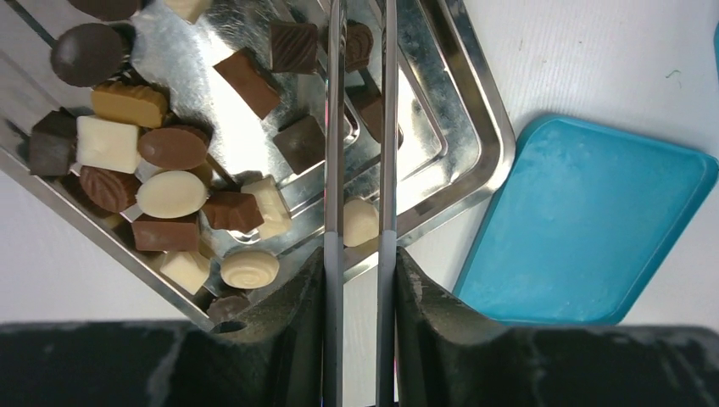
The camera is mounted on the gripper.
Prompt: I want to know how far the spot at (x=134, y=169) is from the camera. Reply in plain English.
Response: From the viewpoint of this photo, the spot at (x=134, y=169) is 20.0 cm away.

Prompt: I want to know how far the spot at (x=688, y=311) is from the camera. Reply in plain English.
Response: From the viewpoint of this photo, the spot at (x=688, y=311) is 38.2 cm away.

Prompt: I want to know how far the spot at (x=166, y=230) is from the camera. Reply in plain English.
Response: From the viewpoint of this photo, the spot at (x=166, y=230) is 22.0 cm away.

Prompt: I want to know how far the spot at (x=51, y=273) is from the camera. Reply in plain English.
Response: From the viewpoint of this photo, the spot at (x=51, y=273) is 23.9 cm away.

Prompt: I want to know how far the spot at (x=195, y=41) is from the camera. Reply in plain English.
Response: From the viewpoint of this photo, the spot at (x=195, y=41) is 19.6 cm away.

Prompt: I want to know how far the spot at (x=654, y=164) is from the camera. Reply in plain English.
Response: From the viewpoint of this photo, the spot at (x=654, y=164) is 28.5 cm away.

